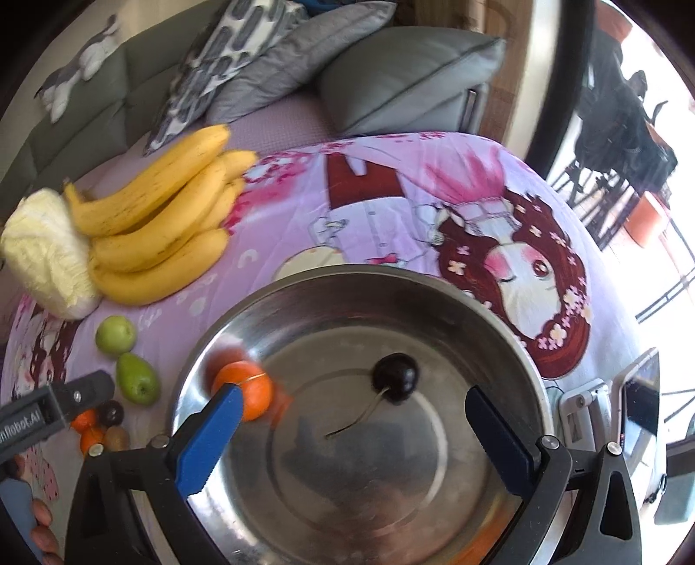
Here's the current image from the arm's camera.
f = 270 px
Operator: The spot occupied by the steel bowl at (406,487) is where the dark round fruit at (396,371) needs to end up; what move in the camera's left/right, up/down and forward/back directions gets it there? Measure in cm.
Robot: 0.8 right / 7.4 down / 1.3 back
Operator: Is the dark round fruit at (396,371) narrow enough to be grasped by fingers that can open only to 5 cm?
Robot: yes
